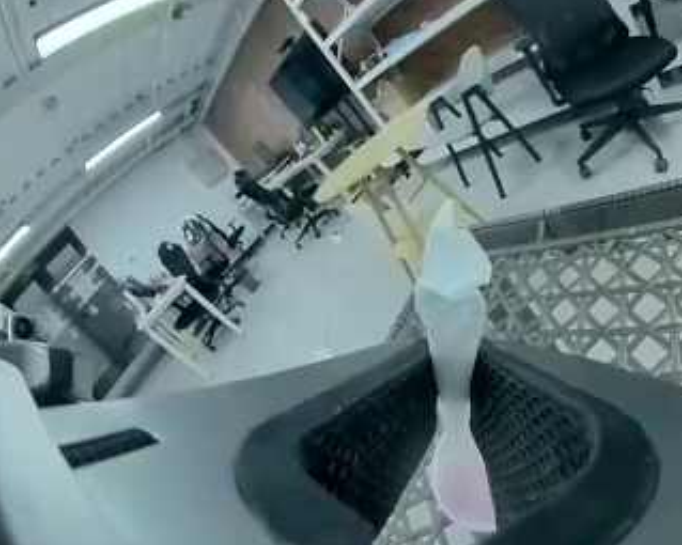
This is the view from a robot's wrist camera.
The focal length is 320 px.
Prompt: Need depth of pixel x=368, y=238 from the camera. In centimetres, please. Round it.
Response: About 294 cm.

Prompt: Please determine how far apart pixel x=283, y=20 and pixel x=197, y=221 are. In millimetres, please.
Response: 2895 mm

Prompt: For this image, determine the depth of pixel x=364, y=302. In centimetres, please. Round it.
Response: Estimated at 223 cm.

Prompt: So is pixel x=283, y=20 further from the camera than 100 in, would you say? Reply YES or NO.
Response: YES.

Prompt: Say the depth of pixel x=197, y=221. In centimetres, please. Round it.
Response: Around 471 cm.

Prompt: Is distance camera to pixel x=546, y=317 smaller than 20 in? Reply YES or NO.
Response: YES.

